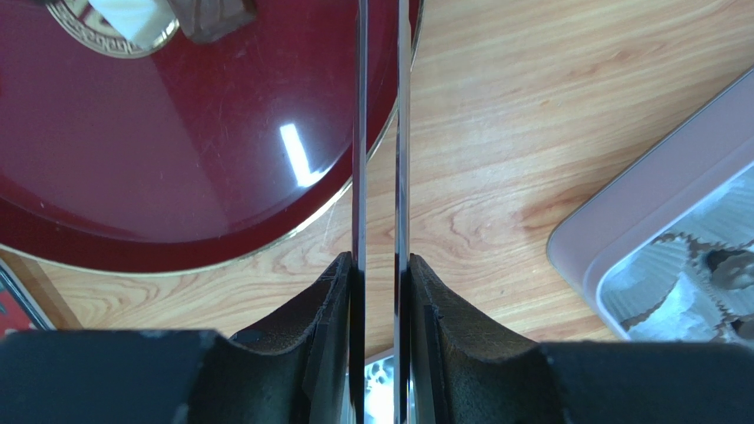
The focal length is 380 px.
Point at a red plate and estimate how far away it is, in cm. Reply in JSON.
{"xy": [177, 148], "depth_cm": 21.5}
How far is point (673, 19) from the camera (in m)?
0.205
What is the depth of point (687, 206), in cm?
18.1
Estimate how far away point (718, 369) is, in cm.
3.2
